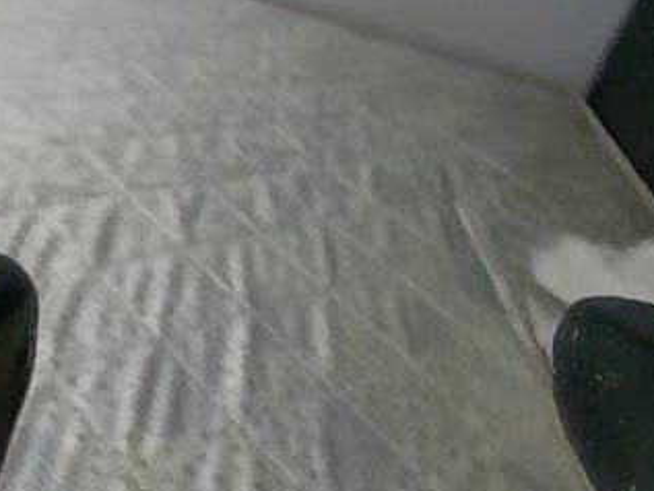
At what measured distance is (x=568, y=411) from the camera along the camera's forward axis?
104 millimetres

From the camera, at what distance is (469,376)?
739 millimetres

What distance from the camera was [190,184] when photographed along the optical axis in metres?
0.841

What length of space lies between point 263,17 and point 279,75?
0.709 feet

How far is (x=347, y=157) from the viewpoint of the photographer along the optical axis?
3.319ft

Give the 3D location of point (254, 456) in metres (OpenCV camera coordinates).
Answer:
(-0.051, 0.146, 0.575)

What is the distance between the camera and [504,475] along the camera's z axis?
0.653 metres

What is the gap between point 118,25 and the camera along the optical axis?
112.2 cm

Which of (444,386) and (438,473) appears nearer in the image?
(438,473)

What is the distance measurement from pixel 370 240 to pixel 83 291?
32.7 centimetres

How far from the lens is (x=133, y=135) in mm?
886

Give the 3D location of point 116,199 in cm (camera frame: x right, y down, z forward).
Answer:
(-19.9, -4.4, 77.6)

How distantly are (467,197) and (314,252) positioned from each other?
0.956ft

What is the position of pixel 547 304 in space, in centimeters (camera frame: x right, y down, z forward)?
(19.9, 5.4, 78.6)

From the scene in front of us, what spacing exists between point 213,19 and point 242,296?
66.3 cm

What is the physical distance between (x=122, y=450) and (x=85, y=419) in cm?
3.5

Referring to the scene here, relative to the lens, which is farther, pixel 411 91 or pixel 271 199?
pixel 411 91

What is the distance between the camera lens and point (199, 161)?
0.882 meters

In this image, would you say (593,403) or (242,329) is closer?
(593,403)

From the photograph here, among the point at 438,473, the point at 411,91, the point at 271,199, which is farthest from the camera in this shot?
the point at 411,91

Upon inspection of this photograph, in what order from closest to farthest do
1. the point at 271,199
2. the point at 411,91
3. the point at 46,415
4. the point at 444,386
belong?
the point at 46,415, the point at 444,386, the point at 271,199, the point at 411,91

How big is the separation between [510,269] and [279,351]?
13.52 inches

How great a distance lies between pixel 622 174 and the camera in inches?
49.34
